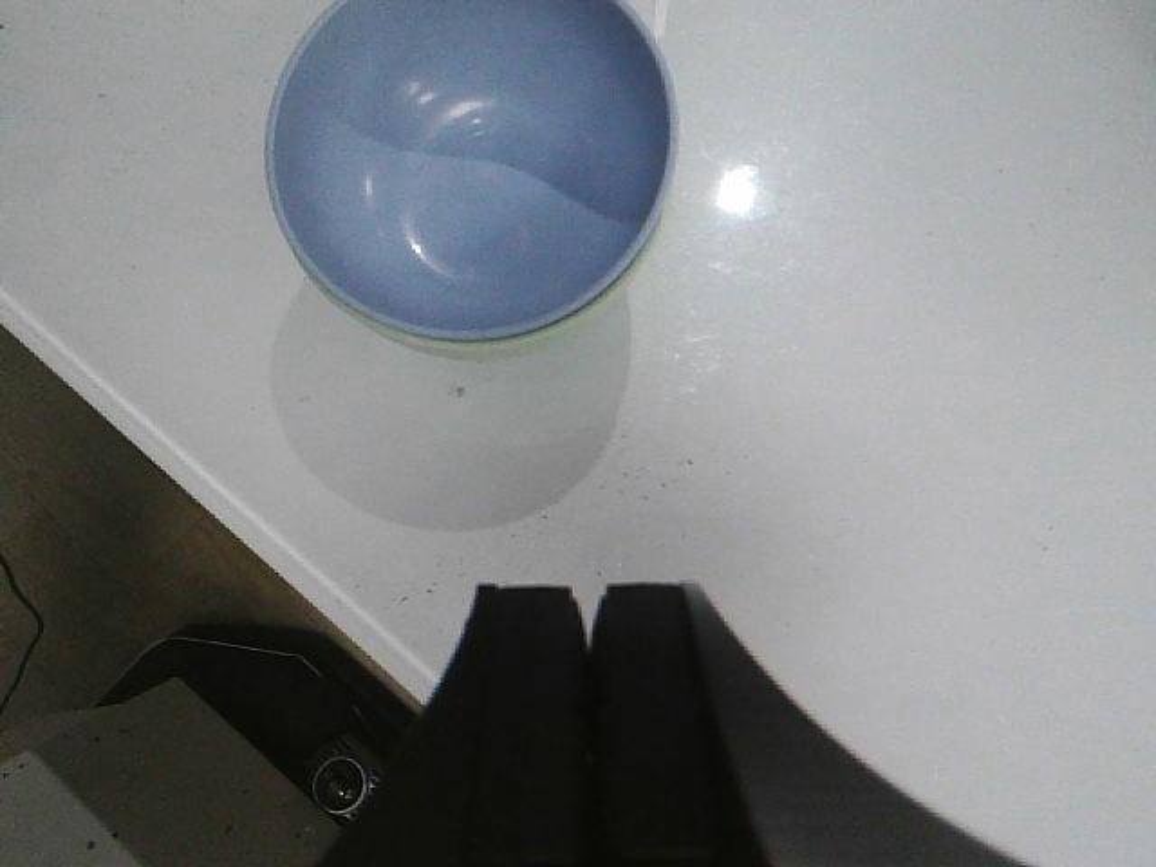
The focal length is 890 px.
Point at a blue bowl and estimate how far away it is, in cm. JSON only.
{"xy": [472, 152], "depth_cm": 35.3}
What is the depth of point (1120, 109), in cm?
37.5
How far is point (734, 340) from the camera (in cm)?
34.6
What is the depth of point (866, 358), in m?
0.343
